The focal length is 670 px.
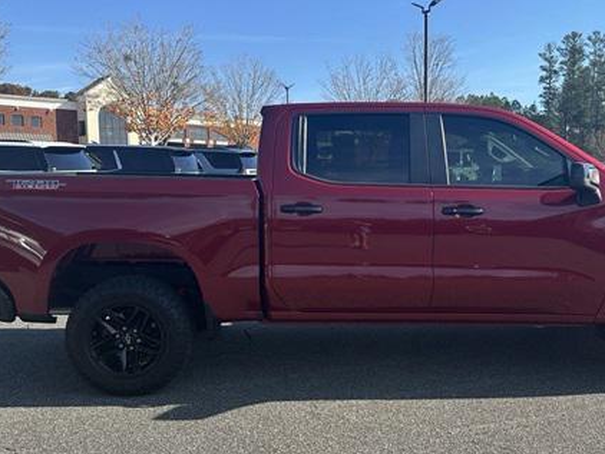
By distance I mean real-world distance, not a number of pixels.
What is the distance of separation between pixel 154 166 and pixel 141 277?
10177mm

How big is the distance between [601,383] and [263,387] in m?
2.38

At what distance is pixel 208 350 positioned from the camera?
5667 millimetres

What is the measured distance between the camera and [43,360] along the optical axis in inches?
216

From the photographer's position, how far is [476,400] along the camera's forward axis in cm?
431

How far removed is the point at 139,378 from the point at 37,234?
1169mm

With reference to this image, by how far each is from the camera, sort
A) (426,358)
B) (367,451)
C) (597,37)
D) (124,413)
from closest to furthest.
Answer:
(367,451) → (124,413) → (426,358) → (597,37)

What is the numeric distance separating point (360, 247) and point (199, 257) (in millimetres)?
1063

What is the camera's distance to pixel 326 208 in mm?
4418

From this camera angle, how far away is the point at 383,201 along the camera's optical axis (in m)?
4.40

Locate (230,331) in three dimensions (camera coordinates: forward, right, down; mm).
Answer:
(6224, -661, 965)

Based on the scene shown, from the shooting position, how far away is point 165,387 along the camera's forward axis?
464 centimetres

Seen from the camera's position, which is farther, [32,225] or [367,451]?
[32,225]

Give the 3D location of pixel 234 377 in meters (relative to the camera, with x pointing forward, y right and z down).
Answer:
(4.92, -0.49, 1.10)

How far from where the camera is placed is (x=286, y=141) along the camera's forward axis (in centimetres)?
462

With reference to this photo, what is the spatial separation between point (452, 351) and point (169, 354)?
228 cm

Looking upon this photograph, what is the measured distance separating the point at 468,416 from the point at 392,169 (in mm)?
1680

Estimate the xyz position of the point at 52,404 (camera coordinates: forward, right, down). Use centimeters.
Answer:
(449, -163, 116)

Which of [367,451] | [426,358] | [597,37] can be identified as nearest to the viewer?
[367,451]

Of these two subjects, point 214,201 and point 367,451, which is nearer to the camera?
point 367,451

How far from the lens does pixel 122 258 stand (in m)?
4.81

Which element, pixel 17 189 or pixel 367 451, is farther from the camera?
pixel 17 189

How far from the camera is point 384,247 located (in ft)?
14.4
